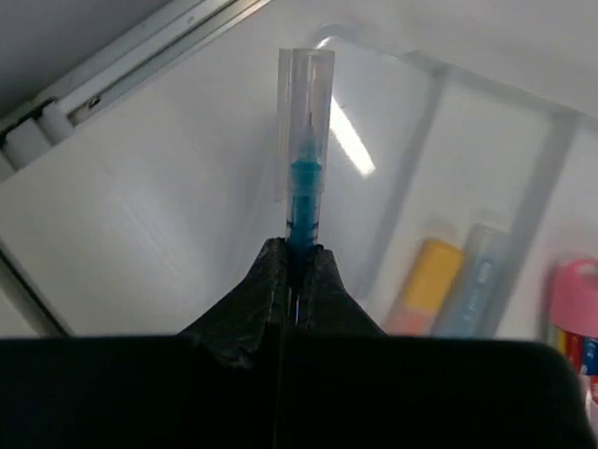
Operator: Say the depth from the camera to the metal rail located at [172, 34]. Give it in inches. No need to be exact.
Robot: roughly 12 in
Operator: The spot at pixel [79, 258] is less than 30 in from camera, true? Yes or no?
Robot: yes
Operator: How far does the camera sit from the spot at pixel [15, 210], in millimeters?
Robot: roughly 307 mm
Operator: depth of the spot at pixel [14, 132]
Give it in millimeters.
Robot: roughly 314 mm
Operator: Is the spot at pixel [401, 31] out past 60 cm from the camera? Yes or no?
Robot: no
